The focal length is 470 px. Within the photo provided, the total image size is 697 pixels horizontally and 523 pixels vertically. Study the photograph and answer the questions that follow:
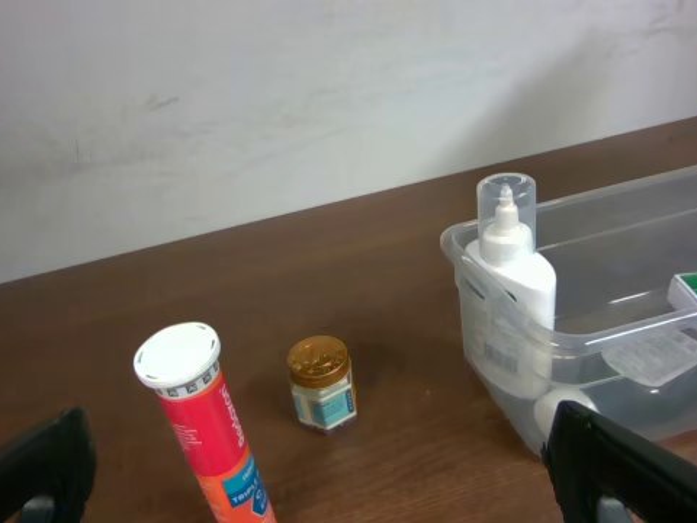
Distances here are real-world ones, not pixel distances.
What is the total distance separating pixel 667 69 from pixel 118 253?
0.800m

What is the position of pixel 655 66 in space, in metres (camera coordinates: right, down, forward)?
(0.431, -0.275, 0.679)

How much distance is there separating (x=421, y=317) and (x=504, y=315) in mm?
141

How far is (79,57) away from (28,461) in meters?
0.541

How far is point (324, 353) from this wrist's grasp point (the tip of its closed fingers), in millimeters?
202

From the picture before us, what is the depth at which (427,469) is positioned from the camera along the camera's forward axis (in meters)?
0.276

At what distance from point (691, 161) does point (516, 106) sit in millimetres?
221

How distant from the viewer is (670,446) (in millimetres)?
268

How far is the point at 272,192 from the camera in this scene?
612 millimetres

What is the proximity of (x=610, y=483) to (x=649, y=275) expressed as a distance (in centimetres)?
36.4

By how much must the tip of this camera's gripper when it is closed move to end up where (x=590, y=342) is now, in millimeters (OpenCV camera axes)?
(118, 4, 129)

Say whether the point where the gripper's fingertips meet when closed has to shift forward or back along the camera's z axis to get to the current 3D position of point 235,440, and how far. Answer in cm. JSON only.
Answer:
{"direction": "forward", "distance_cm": 10.2}

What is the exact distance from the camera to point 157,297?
19.21 inches

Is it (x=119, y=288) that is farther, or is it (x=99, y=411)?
(x=119, y=288)

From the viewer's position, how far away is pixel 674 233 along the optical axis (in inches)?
14.45

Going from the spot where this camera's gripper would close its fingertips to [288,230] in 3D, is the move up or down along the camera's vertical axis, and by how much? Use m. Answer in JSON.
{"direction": "up", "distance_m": 0.073}

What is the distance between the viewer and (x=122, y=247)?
593mm

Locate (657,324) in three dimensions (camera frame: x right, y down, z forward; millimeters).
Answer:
(145, 30, 228)

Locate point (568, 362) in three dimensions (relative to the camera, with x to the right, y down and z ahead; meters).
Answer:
(0.107, 0.049, 0.235)

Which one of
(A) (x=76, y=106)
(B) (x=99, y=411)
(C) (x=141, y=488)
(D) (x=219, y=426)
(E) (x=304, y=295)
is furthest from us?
(A) (x=76, y=106)

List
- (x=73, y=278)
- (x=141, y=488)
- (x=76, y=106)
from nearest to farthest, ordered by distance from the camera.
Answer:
(x=141, y=488), (x=76, y=106), (x=73, y=278)

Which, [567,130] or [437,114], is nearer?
[437,114]

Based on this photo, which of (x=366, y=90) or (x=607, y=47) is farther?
(x=607, y=47)

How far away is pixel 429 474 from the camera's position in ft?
0.895

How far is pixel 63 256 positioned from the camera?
577 mm

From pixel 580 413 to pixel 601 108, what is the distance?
0.722 metres

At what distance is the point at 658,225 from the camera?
0.361m
